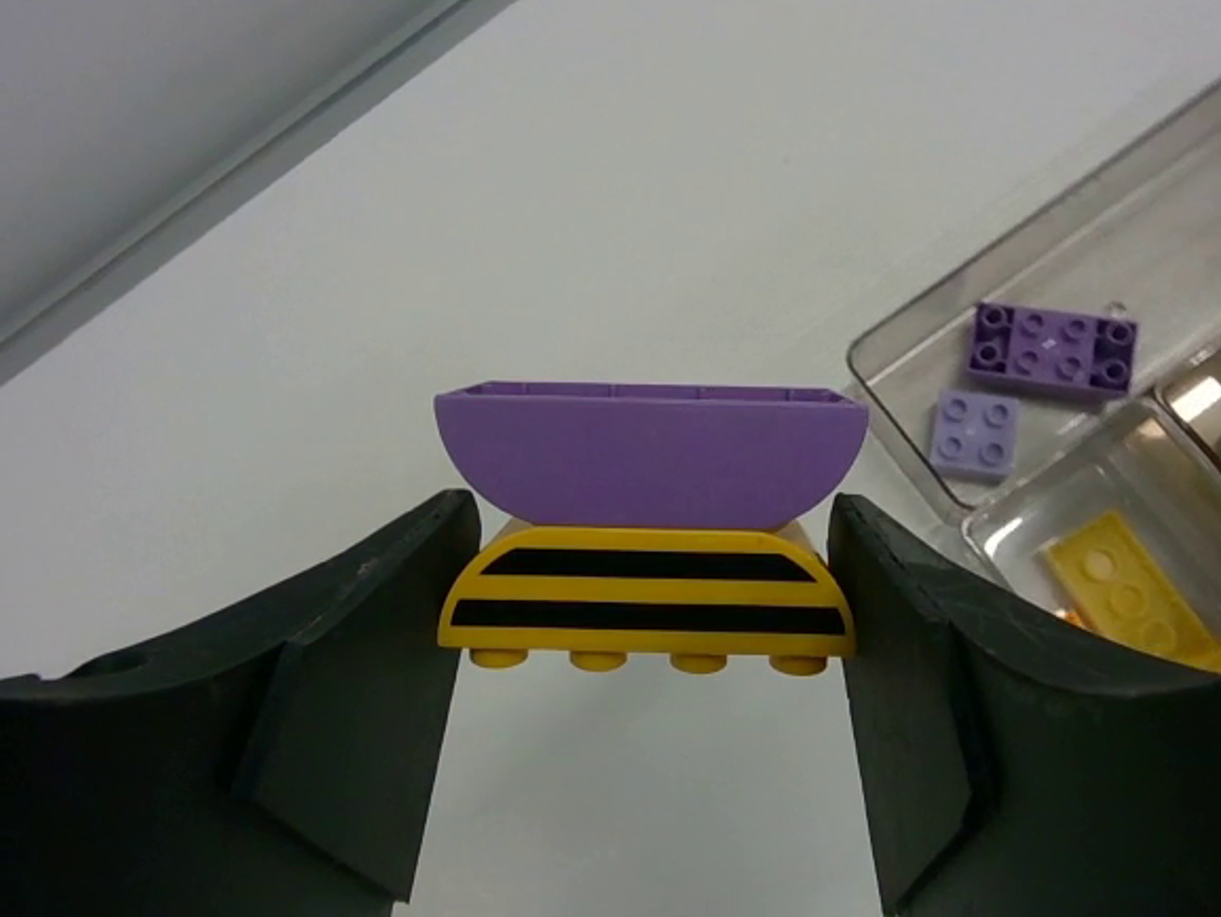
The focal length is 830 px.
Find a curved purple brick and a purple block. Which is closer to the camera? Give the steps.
Curved purple brick: pixel (560, 453), depth ≈ 12.0 cm
Purple block: pixel (1044, 351), depth ≈ 33.2 cm
Depths: 12.0 < 33.2
Closer to the camera: curved purple brick
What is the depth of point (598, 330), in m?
0.402
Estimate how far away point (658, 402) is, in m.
0.118
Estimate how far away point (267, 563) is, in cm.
41.3
